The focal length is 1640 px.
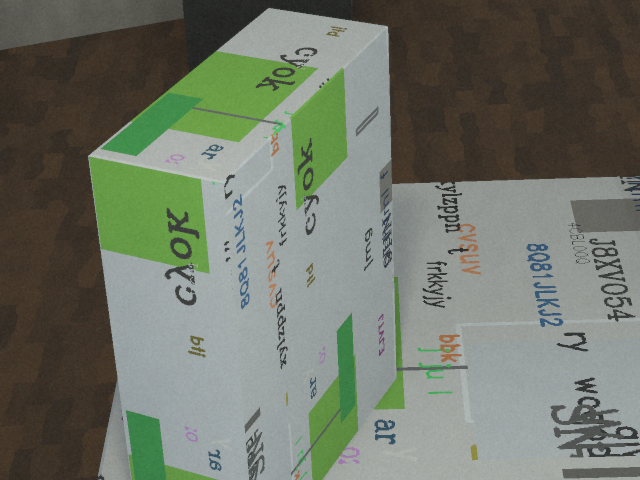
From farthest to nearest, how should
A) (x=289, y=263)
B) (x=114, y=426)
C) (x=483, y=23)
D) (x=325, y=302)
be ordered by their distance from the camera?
(x=483, y=23) → (x=114, y=426) → (x=325, y=302) → (x=289, y=263)

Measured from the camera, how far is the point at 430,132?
2.641 m

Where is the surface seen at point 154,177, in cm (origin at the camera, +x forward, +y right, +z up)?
(66.6, -6.7, 2.5)

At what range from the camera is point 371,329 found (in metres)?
0.833

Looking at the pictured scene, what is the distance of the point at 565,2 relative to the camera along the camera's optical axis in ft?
10.056

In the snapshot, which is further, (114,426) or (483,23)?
(483,23)

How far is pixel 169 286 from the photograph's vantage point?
69.3 cm

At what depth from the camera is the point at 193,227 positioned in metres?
0.670

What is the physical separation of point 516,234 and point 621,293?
0.288 feet

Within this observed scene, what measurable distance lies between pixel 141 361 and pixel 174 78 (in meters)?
2.167

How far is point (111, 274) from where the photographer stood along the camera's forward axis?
0.705 m

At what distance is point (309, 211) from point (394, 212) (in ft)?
1.000

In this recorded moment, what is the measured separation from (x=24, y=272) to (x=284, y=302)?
1.652m

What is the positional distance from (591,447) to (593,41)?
2165 millimetres

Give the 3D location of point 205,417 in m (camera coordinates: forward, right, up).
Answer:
(0.723, -0.051, -0.078)

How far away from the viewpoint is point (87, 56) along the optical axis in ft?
9.683

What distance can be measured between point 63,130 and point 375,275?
1.945m

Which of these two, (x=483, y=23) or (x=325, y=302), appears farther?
(x=483, y=23)

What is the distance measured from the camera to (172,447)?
29.22 inches

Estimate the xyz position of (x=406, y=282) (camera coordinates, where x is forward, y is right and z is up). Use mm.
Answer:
(963, 51, -25)

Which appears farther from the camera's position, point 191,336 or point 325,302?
point 325,302

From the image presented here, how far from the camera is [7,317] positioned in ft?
7.321

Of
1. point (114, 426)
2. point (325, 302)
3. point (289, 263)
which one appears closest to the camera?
point (289, 263)
